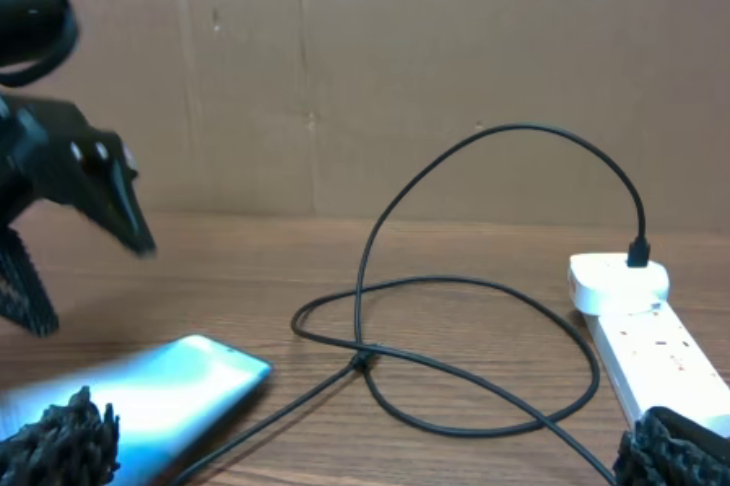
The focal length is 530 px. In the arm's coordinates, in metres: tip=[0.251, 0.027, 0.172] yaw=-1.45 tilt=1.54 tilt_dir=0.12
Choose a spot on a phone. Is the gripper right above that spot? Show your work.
Phone: pixel (176, 387)
Where the gripper would land: below the picture
Error right in the picture ≈ -0.137 m
Error up in the picture ≈ 0.191 m
Picture right, in the arm's axes = (cos(yaw), sin(yaw)) = (cos(-1.45), sin(-1.45)) = (0.121, -0.993)
Picture up, in the arm's axes = (-sin(yaw), cos(yaw)) = (0.993, 0.121)
Move = error right × picture right + error up × picture up = -0.137 × (0.121, -0.993) + 0.191 × (0.993, 0.121) = (0.173, 0.159) m
Target = tip + move = (0.251, 0.027) + (0.173, 0.159) = (0.424, 0.186) m
Distance to move = √(0.173² + 0.159²) = 0.235 m
Lined up (within 0.02 m)? 0.235 ≥ 0.02, so no
